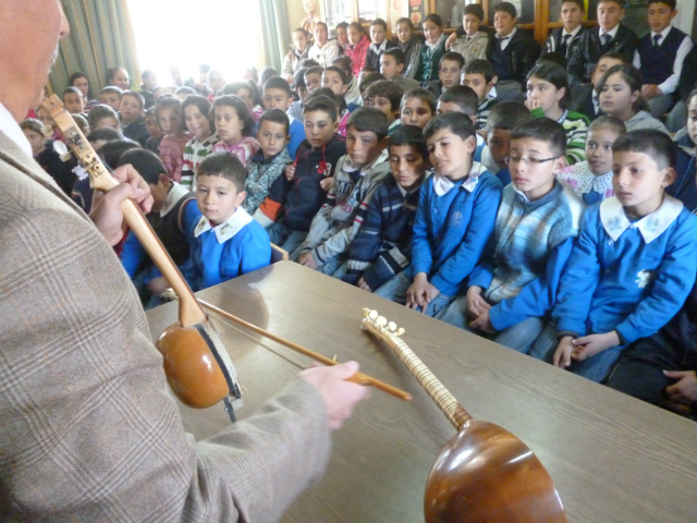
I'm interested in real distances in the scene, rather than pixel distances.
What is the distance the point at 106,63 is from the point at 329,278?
7471mm

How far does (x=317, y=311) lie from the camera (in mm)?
1360

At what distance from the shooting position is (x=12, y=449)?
1.51 ft

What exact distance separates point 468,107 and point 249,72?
437 centimetres

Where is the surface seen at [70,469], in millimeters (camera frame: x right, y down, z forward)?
(-253, 188, 473)

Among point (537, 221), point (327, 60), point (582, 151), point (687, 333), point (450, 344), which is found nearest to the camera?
point (450, 344)

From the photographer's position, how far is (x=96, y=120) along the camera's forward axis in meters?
4.07

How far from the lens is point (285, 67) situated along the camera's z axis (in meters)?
8.02

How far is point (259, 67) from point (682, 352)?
27.7 ft

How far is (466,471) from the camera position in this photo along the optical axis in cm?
67

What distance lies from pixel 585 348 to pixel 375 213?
112 cm

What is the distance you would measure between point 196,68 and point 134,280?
6.94 m

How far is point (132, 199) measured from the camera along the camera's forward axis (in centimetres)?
88

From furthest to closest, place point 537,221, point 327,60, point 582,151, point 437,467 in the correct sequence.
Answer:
1. point 327,60
2. point 582,151
3. point 537,221
4. point 437,467

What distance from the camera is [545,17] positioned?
5.46 meters

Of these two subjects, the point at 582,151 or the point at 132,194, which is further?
the point at 582,151

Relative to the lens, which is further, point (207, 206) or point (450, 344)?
point (207, 206)

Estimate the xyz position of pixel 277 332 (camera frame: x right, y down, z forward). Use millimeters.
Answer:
(-175, 175, 1280)

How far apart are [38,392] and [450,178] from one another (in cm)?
193

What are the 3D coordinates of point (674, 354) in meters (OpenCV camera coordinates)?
(1.02, 0.29, 1.62)

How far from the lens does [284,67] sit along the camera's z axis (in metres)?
8.06

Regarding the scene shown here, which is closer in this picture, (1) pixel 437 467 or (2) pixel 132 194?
(1) pixel 437 467

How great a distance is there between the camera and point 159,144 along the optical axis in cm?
425
